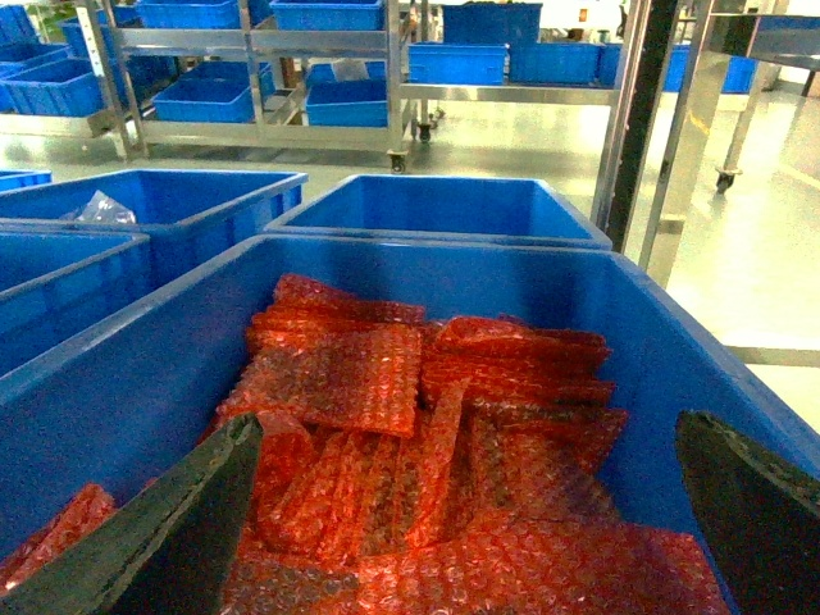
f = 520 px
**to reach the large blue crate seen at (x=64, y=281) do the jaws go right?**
No.

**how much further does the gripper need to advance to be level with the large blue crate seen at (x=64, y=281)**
About 27.0 centimeters along the axis.

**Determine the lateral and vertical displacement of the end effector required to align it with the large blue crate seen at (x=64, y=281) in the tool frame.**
Go 28.3 centimeters left and 10.1 centimeters down.

